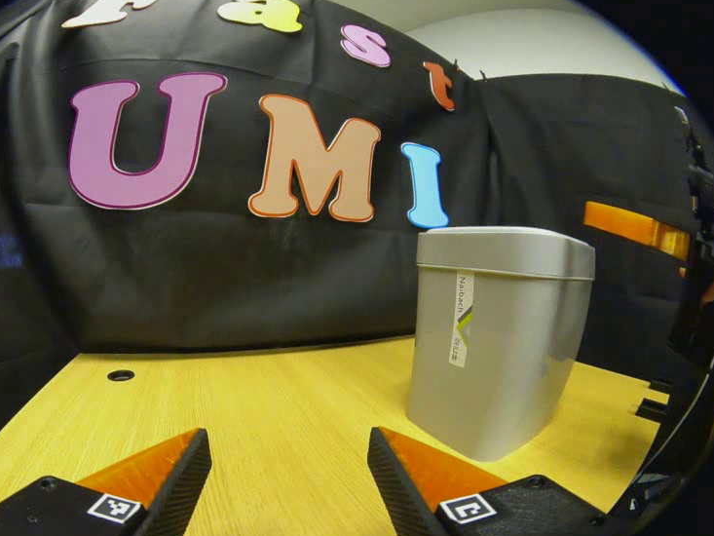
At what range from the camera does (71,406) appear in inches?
9.82

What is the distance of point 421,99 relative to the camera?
76.3 cm

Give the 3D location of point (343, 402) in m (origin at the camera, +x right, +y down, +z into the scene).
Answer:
(-0.013, 0.227, 0.426)

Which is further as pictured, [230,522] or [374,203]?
[374,203]

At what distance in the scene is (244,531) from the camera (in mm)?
147

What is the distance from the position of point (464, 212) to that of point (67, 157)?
0.959 m

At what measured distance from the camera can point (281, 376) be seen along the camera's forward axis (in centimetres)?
49.9

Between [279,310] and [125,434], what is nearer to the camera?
[125,434]

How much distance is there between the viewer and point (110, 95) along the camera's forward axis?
1.123 ft

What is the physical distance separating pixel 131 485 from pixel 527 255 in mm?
321

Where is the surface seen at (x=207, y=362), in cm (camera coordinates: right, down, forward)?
(-28.4, 20.5, 52.5)

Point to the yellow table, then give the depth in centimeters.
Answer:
(254, 400), 39.9 centimeters

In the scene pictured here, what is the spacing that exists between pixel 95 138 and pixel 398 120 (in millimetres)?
678

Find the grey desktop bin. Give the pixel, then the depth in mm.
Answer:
(496, 340), 288 mm

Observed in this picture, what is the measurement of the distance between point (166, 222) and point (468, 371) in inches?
20.66

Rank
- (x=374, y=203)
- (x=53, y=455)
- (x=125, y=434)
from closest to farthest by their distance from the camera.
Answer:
(x=53, y=455) < (x=125, y=434) < (x=374, y=203)

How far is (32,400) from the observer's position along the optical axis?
0.221 meters

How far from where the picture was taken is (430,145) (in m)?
0.784

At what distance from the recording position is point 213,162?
19.12 inches
